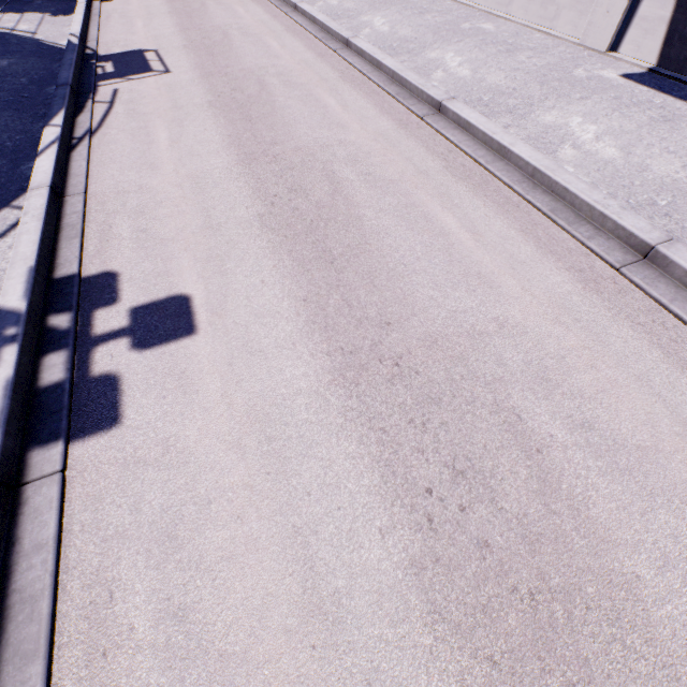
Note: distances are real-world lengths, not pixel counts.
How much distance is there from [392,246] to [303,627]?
428cm

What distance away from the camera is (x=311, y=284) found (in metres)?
4.47

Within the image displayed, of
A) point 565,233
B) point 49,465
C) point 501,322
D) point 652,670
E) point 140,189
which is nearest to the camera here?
point 652,670

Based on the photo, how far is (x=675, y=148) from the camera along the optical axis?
19.6ft

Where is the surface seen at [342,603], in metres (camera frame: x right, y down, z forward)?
(0.00, 1.92, 2.53)

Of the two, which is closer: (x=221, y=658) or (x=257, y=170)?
(x=221, y=658)

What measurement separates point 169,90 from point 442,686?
11.9 m

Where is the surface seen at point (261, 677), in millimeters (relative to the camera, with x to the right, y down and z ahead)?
(-554, 2255, 2316)

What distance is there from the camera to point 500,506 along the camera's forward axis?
288 centimetres

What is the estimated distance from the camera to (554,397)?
3.43 metres

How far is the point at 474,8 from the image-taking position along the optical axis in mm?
11727

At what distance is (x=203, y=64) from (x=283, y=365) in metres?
10.6

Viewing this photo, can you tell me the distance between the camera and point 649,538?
8.87 feet

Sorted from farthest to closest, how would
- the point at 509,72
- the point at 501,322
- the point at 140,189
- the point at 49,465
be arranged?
the point at 509,72, the point at 140,189, the point at 501,322, the point at 49,465

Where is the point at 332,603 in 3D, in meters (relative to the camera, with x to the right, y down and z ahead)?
(-0.08, 1.92, 2.54)

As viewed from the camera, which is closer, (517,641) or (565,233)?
(517,641)

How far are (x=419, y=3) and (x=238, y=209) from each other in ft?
43.1

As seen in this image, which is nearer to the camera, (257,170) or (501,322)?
(501,322)

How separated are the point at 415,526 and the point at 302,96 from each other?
924cm

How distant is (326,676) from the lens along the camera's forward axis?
2.31 m

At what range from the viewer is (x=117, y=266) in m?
4.82

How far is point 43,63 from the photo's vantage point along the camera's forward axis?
35.1 feet

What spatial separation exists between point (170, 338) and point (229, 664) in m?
3.09
